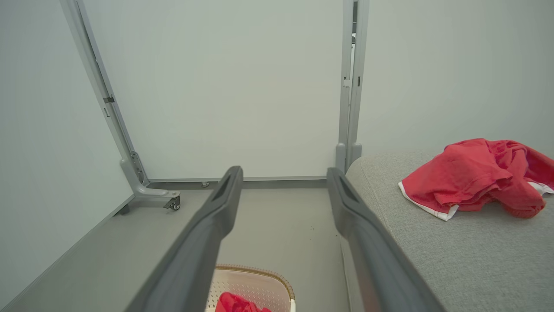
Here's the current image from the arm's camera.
The point at (410,24) has a depth from the camera of 693 mm.
From the camera's viewpoint, the closer of the point at (188,140) and the basket at (260,281) is the basket at (260,281).
The photo places the point at (358,119) at a depth of 849 mm.
